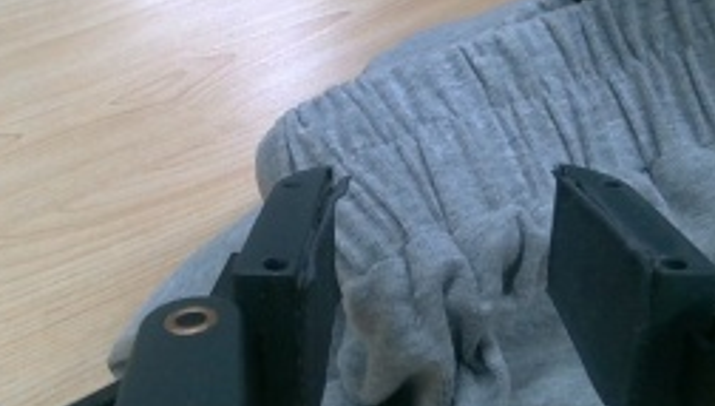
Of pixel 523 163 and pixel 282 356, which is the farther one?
pixel 523 163

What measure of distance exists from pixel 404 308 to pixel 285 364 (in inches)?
1.61

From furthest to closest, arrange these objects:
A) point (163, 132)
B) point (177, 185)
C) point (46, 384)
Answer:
point (163, 132)
point (177, 185)
point (46, 384)

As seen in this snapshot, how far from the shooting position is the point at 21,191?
0.233 meters

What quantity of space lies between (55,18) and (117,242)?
0.162 m

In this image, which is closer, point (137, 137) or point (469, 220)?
point (469, 220)

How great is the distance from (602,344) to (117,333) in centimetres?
15.8

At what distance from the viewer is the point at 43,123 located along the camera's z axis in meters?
0.260

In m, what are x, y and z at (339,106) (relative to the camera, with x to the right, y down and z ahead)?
(-0.004, -0.020, 0.127)

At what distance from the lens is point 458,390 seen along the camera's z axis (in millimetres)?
108

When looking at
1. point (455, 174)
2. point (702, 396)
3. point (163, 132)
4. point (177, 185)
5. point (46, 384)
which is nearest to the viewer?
point (702, 396)

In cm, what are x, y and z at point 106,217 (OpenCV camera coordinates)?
(-9.0, 0.5, 22.6)

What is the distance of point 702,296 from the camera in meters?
0.065

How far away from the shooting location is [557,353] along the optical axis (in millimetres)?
133

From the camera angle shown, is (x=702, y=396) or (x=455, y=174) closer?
(x=702, y=396)

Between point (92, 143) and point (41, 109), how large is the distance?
3.5cm

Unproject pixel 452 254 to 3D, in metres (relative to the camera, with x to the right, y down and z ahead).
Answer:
(0.018, 0.009, 0.115)

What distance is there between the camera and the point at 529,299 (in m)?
0.122

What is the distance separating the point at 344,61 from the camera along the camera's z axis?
0.298 metres

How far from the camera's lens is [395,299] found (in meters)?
0.108

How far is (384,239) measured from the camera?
0.378 feet

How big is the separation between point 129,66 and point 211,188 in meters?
0.093

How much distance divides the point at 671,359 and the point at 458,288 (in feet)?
0.160
